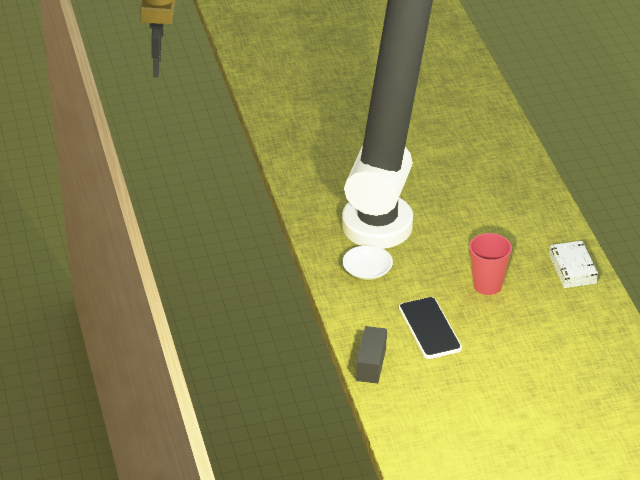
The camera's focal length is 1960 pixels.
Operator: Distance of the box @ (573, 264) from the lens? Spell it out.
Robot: Twelve feet.
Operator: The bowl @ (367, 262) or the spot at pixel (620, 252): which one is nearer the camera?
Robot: The bowl @ (367, 262).
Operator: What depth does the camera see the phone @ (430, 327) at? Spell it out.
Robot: Eleven feet.
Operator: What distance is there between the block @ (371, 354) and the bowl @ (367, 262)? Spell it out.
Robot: One foot.
